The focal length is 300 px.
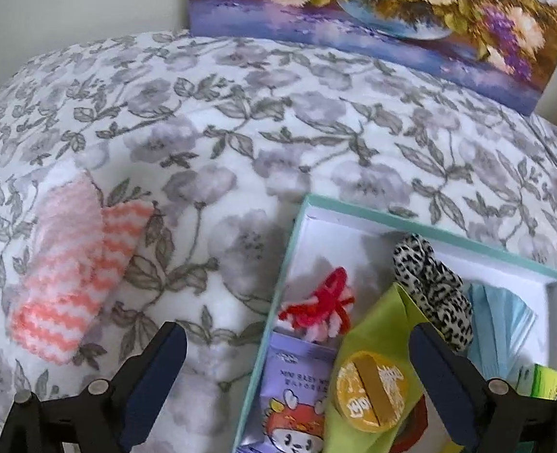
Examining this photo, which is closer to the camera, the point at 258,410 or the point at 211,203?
the point at 258,410

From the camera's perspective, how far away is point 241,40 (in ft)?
1.267

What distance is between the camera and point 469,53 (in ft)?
1.048

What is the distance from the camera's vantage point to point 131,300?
0.210 metres

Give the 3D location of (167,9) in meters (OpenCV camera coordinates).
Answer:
(-0.211, -0.402, 0.413)

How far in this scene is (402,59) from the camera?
1.204ft

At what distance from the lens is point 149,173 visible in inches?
10.55

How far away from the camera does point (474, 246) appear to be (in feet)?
0.690

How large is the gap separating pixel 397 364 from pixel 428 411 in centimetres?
6.2

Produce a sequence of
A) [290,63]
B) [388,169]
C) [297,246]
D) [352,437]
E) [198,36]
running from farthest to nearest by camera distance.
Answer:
[198,36] → [290,63] → [388,169] → [297,246] → [352,437]

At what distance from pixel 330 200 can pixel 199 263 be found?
0.368 ft

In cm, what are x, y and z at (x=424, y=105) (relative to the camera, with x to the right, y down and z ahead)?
(18.4, -15.8, 32.6)

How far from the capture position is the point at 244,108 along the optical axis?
293 mm

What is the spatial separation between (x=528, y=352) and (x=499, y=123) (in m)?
0.325

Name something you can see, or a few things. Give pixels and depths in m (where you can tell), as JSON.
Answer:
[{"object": "shallow box", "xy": [297, 250]}, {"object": "blue face mask", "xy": [500, 323], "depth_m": 0.171}, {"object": "small red-and-white bow", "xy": [321, 304], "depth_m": 0.186}, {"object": "round yellow tin", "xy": [372, 388], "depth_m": 0.147}, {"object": "purple wipes packet", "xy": [292, 405], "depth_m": 0.160}, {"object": "leopard scrunchie", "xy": [435, 289], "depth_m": 0.188}]

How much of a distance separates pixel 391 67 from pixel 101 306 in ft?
1.509

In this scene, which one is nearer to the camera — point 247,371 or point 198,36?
point 247,371

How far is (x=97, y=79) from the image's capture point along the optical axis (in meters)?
0.356
